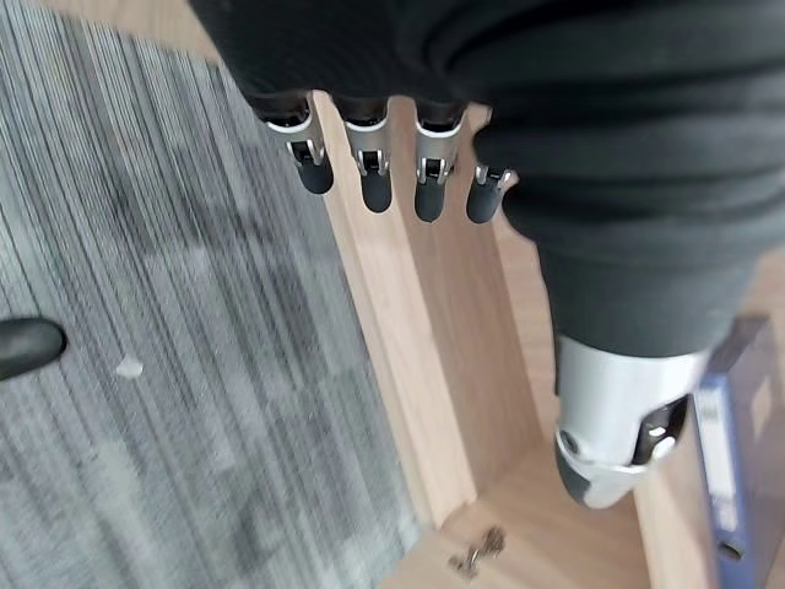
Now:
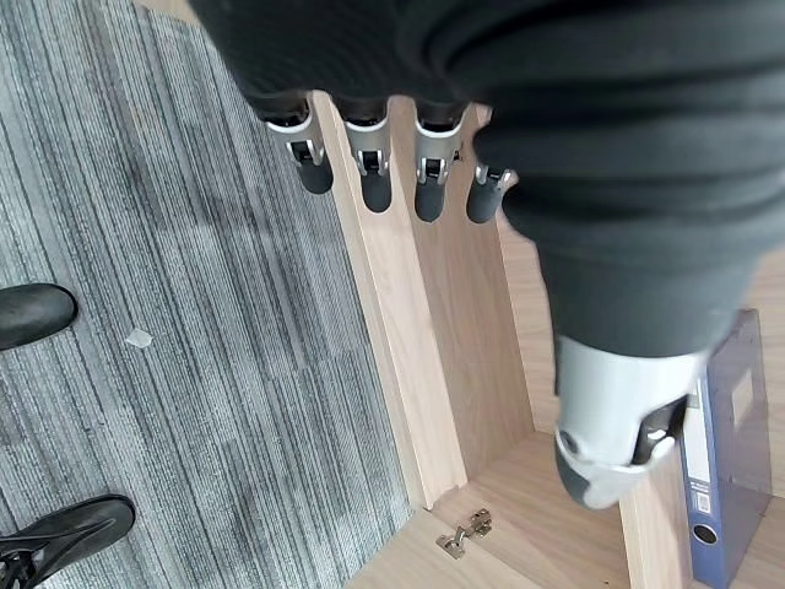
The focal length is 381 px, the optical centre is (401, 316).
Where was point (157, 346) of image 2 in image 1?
[148, 375]
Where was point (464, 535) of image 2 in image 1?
[476, 556]
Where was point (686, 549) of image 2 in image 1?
[712, 567]
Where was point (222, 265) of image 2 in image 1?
[214, 288]
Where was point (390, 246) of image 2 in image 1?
[386, 259]
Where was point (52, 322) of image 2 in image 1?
[37, 355]
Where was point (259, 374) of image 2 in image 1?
[256, 398]
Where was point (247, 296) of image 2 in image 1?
[241, 318]
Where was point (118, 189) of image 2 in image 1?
[104, 216]
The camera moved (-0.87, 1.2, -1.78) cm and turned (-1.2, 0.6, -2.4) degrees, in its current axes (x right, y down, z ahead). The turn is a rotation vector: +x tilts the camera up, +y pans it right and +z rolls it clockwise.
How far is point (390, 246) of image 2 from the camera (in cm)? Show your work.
Same point in image 1: (386, 259)
Lens distortion: small
With the camera's turn undone = (386, 259) rotated by (1.2, -0.6, 2.4) degrees = (385, 250)
Shift in x = 385 - 390 = -5 px, too small to triangulate
Depth ~ 68.4 cm
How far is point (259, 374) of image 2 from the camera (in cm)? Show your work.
Same point in image 1: (256, 398)
Lens distortion: small
With the camera's turn undone = (256, 398) rotated by (1.2, -0.6, 2.4) degrees = (249, 384)
Shift in x = 249 - 259 = -10 px
Pixels from centre = 249 - 401 = -152 px
Depth = (focal length * move right - pixels from centre * move ahead) / shift = (381 * (-0.87) - (-152) * (-1.78)) / (-10) = (-331.47 - 270.56) / (-10) = -602.03 / (-10) = 60.2 cm
